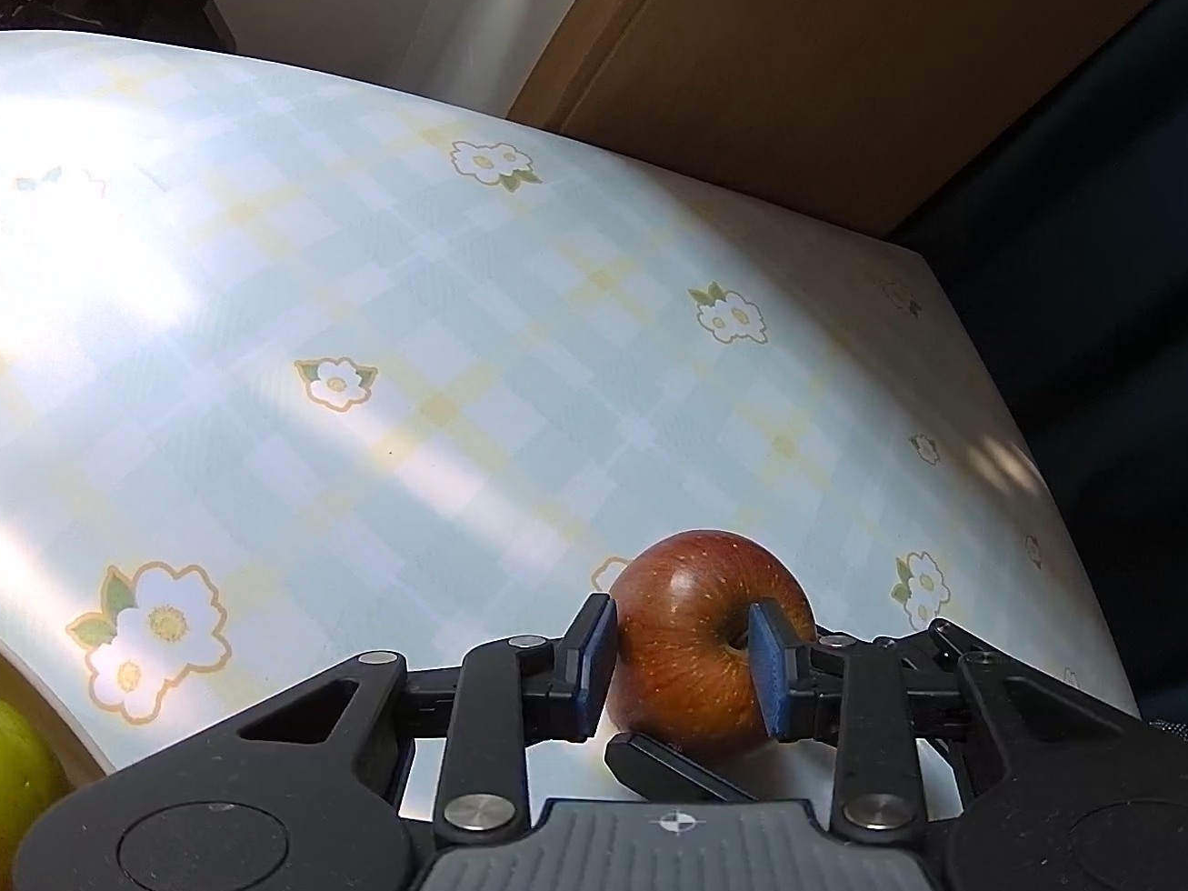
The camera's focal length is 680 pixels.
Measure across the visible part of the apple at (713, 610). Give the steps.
Actual size ≈ 5.1 cm
Endpoints: (654, 736), (748, 539)
Size in pixels = √((748 - 654)² + (736 - 539)²) = 218 px
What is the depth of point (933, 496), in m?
0.351
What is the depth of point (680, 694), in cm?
14.1
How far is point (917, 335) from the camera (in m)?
0.454
